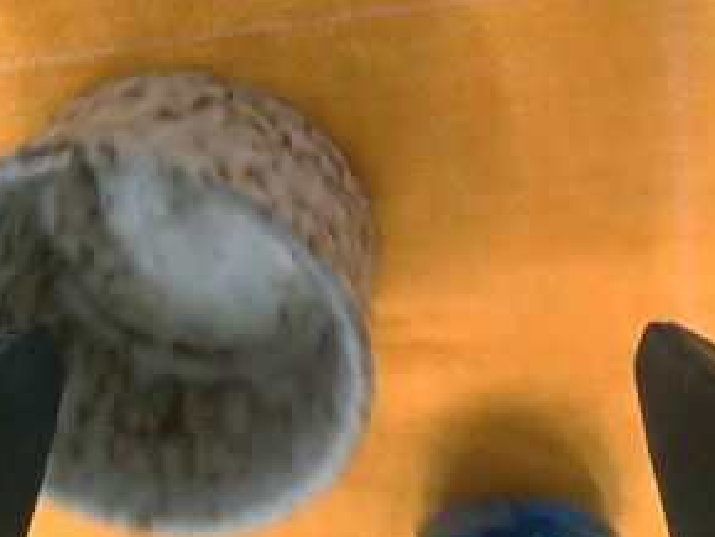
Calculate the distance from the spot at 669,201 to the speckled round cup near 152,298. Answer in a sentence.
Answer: The distance from the spot at 669,201 to the speckled round cup near 152,298 is 0.095 metres.
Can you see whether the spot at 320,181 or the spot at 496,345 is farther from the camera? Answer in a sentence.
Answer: Between the spot at 320,181 and the spot at 496,345, the more distant from the lens is the spot at 496,345.
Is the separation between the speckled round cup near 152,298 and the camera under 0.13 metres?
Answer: No.
